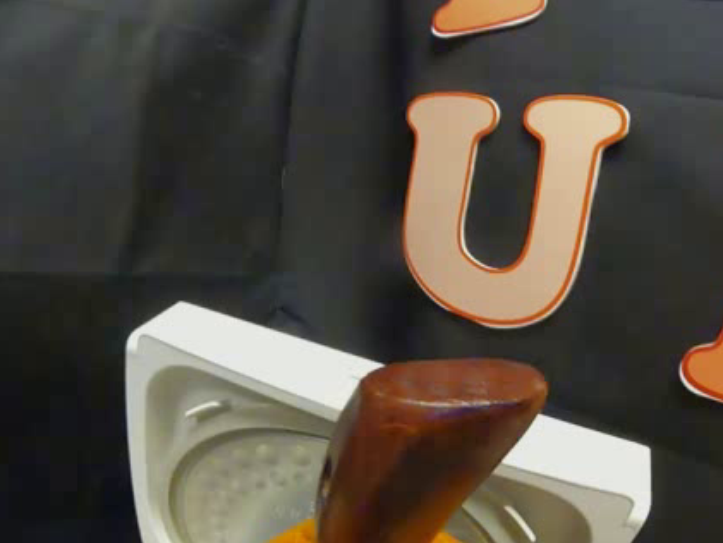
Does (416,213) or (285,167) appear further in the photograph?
(285,167)

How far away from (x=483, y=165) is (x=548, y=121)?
101 mm

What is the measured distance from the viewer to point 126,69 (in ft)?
2.215

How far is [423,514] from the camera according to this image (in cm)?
8.3

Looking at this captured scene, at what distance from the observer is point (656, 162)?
478 mm

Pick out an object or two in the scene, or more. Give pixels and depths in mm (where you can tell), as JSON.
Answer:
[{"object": "spoon handle", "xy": [406, 483], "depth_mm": 78}, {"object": "cooker lid", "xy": [217, 449]}]

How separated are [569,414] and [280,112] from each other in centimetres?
65.6

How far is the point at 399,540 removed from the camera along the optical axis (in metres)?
0.087

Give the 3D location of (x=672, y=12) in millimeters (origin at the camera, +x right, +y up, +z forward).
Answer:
(333, 313, 455)

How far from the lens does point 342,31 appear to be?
0.774 m

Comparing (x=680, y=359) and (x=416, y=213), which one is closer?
(x=680, y=359)

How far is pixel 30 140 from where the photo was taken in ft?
2.074

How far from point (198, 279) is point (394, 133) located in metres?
0.364

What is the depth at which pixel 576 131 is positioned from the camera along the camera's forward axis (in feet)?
1.766

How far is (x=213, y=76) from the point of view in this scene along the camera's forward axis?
751 mm

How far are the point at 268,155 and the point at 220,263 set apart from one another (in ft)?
0.676

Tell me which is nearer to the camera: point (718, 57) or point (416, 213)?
point (718, 57)

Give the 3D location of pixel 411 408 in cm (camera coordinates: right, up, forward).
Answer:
(0.7, -2.2, 7.5)
